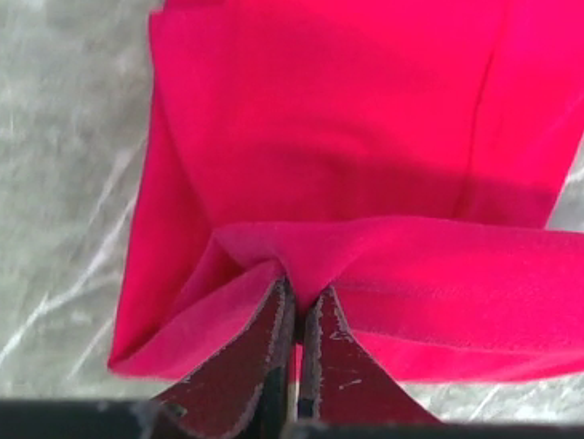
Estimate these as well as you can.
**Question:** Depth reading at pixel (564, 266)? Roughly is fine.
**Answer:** 172mm

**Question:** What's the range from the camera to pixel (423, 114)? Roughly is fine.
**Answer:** 301mm

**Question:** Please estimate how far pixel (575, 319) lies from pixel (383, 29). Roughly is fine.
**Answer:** 153mm

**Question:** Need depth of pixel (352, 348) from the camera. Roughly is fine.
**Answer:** 102mm

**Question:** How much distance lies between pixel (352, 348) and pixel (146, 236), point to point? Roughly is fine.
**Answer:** 182mm

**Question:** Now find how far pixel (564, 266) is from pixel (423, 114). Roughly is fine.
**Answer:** 145mm

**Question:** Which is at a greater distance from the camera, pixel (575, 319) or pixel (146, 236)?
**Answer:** pixel (146, 236)

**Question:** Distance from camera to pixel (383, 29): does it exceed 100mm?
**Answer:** yes

